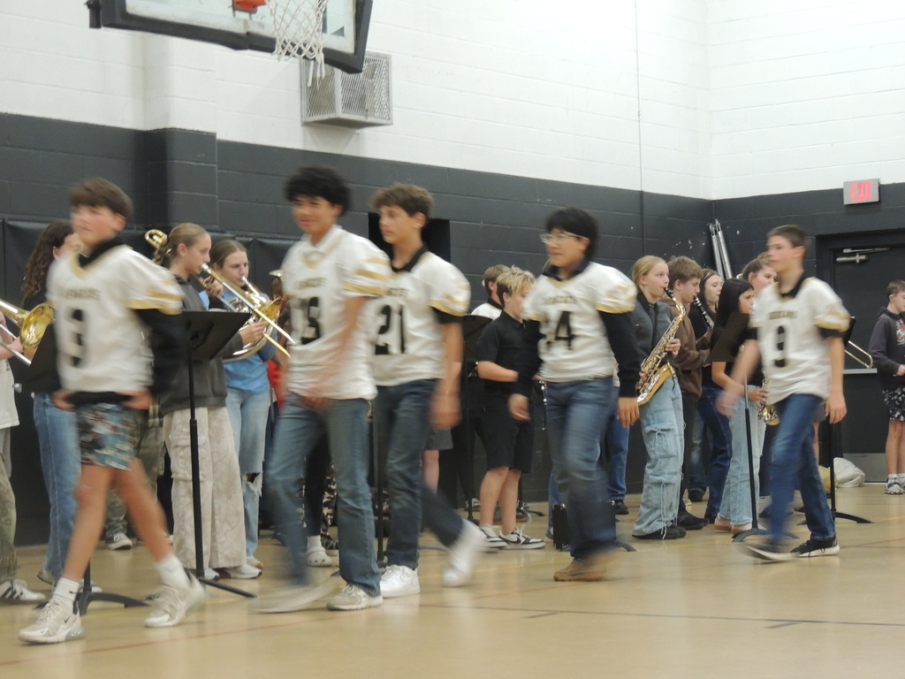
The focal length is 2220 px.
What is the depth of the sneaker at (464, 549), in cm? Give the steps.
Opposite edges: (475, 524), (447, 586)
Real size parallel to the image plane ~ 29.5 cm
Size in pixels = sqrt((475 - 447)**2 + (586 - 524)**2) = 68 px
Depth = focal length * real size / size in pixels = 2220 * 29.5 / 68 = 963.1 cm
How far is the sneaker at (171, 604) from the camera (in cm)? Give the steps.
Opposite edges: (146, 626), (197, 579)
Real size parallel to the image plane ~ 26.3 cm
Size in pixels = sqrt((197 - 146)**2 + (626 - 579)**2) = 69 px
Depth = focal length * real size / size in pixels = 2220 * 26.3 / 69 = 846.2 cm
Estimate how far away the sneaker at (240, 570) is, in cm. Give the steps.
Opposite edges: (213, 569), (260, 569)
Real size parallel to the image plane ~ 21.3 cm
Size in pixels = 260 - 213 = 47 px
Depth = focal length * real size / size in pixels = 2220 * 21.3 / 47 = 1006.1 cm
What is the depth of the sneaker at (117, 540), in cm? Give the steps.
Opposite edges: (104, 542), (133, 542)
Real size parallel to the image plane ~ 17.3 cm
Size in pixels = 133 - 104 = 29 px
Depth = focal length * real size / size in pixels = 2220 * 17.3 / 29 = 1324.3 cm
